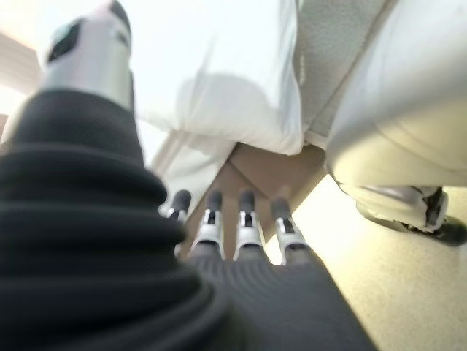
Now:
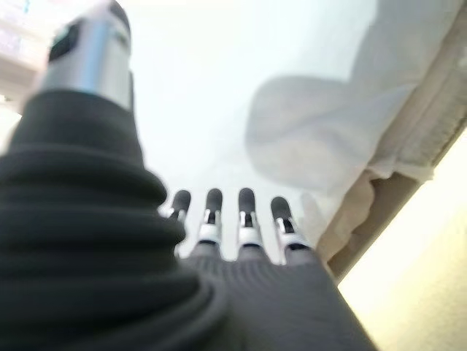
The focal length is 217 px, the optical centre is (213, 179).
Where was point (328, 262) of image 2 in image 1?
hidden
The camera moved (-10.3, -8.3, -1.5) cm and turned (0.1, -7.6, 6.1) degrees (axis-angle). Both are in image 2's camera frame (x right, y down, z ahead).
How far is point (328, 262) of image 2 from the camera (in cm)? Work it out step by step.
In image 1: hidden, so can't triangulate
Depth by eye ≈ 46.4 cm
